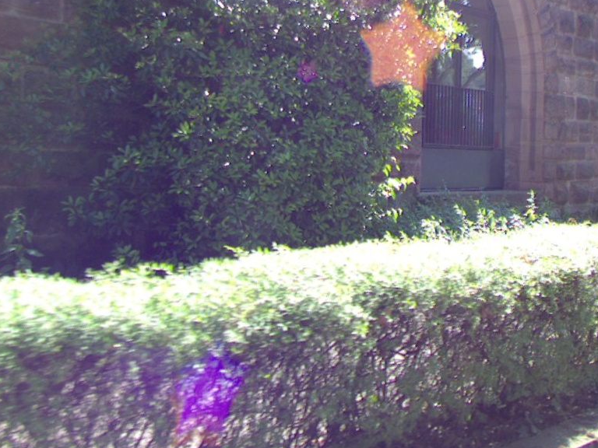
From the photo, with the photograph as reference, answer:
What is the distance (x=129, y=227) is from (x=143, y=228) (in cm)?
35

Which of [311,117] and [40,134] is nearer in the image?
[40,134]

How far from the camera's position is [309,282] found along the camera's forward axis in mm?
8636

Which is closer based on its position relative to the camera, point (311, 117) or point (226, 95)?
point (226, 95)

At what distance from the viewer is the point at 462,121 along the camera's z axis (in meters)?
14.1

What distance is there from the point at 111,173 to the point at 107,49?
1079 millimetres

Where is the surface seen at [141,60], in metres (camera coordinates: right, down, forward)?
(-1.54, -1.54, 7.35)

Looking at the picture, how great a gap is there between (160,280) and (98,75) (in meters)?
2.25

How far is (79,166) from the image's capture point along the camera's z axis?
8.05m

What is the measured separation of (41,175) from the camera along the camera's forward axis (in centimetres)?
777

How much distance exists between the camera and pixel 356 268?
26.0ft

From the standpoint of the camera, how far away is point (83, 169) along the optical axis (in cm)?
808

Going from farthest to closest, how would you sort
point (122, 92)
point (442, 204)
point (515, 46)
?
point (515, 46)
point (442, 204)
point (122, 92)

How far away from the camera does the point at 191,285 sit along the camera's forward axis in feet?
23.5

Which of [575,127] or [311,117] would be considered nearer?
[311,117]

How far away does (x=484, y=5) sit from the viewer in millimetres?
15315

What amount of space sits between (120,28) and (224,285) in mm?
2955

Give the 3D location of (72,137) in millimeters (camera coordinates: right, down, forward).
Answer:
(-2044, -749, 6774)

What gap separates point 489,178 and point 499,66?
7.42ft

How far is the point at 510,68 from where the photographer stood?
14991 millimetres

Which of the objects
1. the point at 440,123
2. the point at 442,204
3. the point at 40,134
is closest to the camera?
the point at 40,134

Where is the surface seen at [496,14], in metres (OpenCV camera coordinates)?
(3.69, -3.81, 14.62)

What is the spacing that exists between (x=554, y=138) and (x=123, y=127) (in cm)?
967
